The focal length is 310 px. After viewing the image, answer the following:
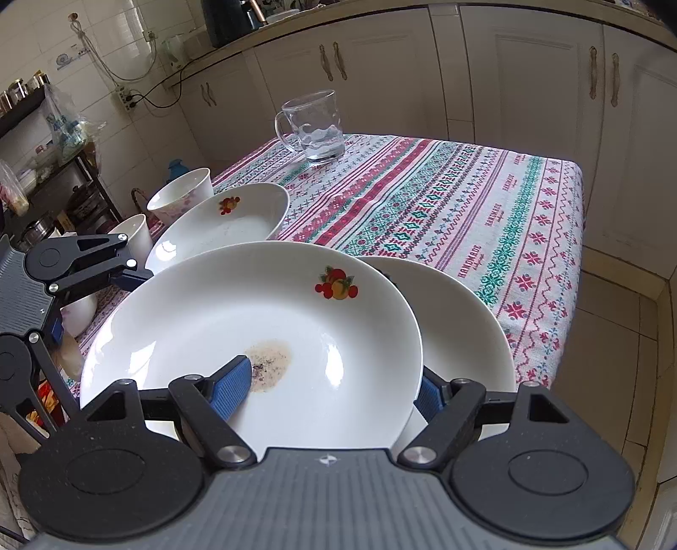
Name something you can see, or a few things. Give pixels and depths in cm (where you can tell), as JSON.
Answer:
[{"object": "glass mug", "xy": [313, 127]}, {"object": "patterned tablecloth", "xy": [444, 203], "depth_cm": 29.9}]

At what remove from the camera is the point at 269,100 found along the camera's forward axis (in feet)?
3.816

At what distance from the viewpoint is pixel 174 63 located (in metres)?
1.328

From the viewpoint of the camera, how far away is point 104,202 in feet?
4.222

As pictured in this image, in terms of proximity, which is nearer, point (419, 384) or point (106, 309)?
point (419, 384)

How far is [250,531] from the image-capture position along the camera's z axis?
0.118 ft

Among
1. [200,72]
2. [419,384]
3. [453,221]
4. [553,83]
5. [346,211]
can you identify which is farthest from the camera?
[200,72]

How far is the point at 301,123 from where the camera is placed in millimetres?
400

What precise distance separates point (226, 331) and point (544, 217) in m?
0.289

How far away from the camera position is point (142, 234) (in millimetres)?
362

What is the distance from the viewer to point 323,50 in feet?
2.778

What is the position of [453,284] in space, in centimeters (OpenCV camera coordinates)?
(7.1, -0.4, 17.0)

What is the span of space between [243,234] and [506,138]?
0.800 m

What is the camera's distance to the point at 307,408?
148 mm

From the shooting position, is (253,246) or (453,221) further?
(453,221)

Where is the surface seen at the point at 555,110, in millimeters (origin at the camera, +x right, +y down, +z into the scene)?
(592, -472, 556)

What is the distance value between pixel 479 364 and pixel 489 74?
2.788ft

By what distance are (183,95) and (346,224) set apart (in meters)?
1.803
